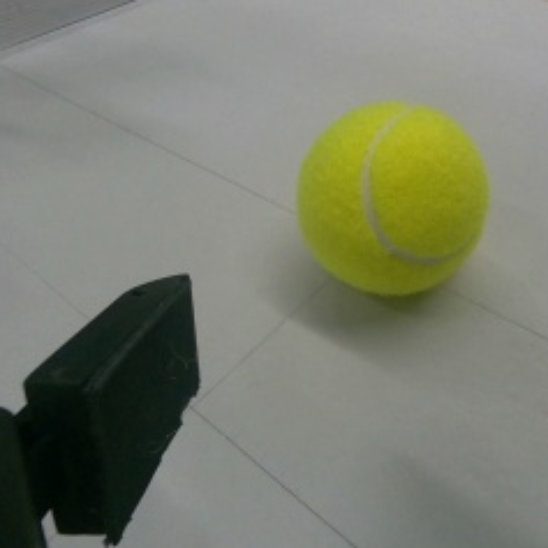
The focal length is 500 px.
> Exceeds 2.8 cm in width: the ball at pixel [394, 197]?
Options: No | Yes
Yes
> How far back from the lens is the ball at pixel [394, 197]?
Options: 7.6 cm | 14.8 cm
14.8 cm
